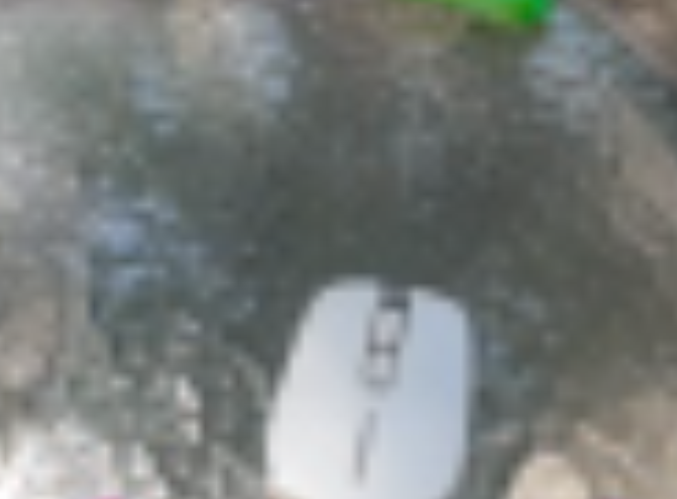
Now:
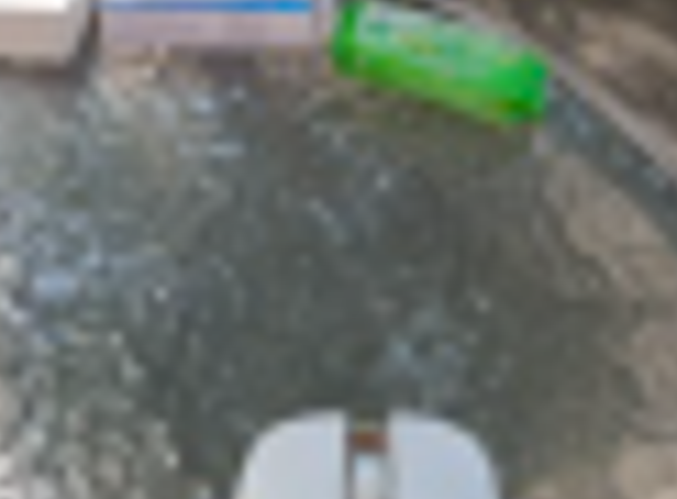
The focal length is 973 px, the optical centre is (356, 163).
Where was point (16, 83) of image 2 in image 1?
out of view
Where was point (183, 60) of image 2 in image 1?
out of view
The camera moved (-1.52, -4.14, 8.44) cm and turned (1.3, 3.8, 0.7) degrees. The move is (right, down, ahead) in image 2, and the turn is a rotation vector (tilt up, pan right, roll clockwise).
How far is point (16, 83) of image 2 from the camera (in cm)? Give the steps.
Same point in image 1: out of view, so can't triangulate
Depth ~ 39.4 cm
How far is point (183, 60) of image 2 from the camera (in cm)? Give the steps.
Same point in image 1: out of view, so can't triangulate
Depth ~ 41.7 cm
